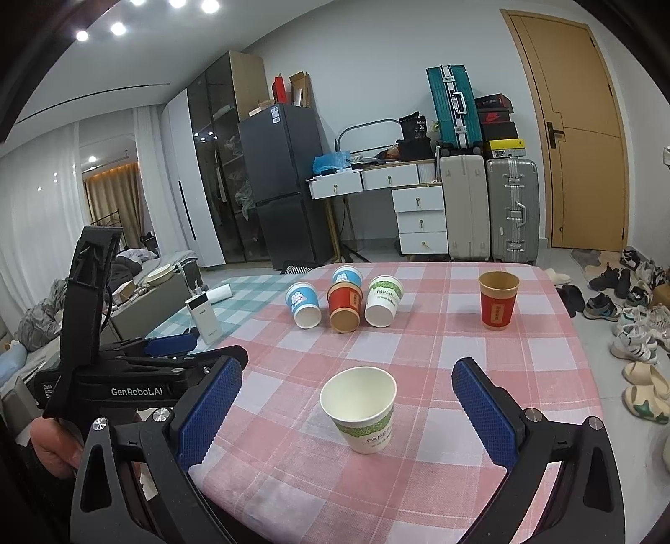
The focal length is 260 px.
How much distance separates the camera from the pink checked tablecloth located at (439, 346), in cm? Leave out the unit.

39.4

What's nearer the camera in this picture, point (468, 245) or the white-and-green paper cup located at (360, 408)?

white-and-green paper cup located at (360, 408)

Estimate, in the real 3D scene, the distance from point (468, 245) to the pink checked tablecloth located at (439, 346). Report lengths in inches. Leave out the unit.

58.4

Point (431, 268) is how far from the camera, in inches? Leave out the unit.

26.7

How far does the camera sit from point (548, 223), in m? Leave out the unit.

1.694

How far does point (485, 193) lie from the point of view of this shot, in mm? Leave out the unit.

1415

